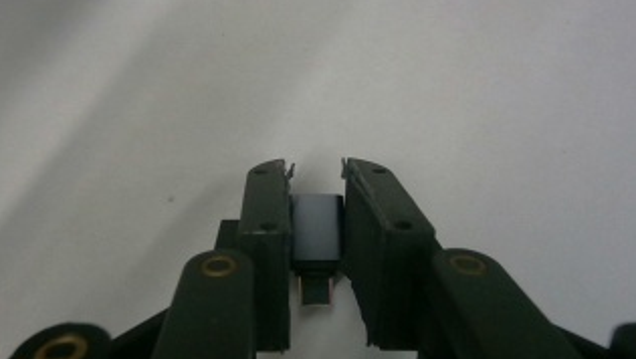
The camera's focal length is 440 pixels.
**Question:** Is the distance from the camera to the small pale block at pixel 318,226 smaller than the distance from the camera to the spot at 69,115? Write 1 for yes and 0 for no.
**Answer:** 1

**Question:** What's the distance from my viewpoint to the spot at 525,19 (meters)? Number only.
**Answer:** 0.14

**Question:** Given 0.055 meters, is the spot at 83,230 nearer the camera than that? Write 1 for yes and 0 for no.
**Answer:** 0

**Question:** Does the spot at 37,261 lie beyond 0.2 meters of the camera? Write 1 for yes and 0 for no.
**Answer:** 0

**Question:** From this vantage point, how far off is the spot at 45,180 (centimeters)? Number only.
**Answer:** 11

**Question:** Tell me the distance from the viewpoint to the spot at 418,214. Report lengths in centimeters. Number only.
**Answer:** 8

